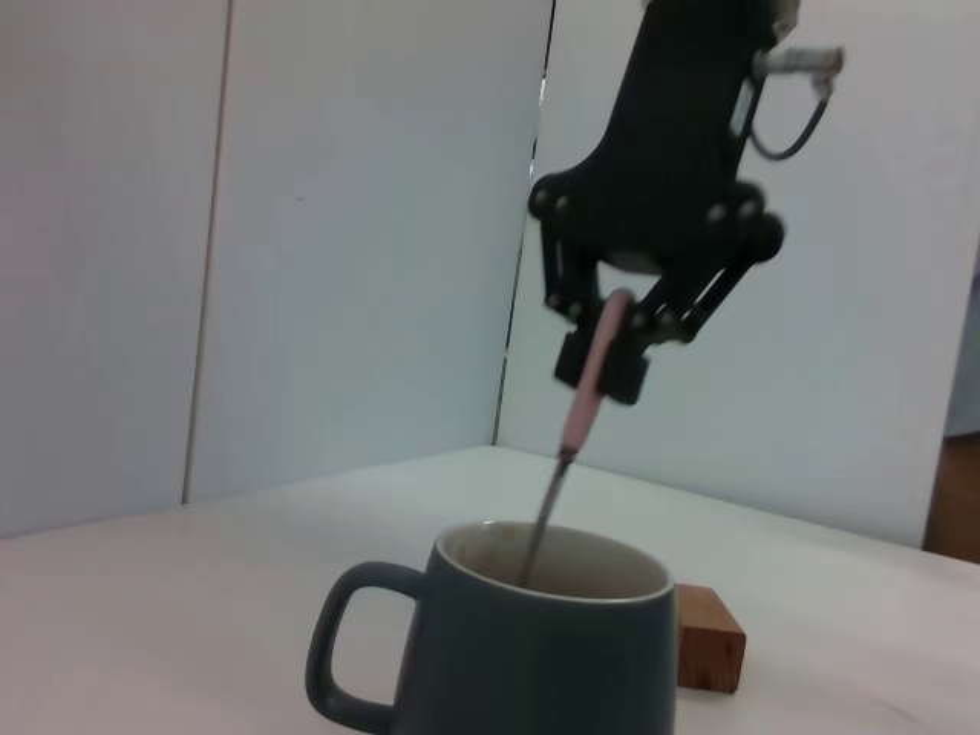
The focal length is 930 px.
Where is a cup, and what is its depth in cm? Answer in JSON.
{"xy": [570, 654], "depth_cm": 26.6}
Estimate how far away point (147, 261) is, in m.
0.566
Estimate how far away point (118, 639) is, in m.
0.418
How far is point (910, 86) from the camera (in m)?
0.796
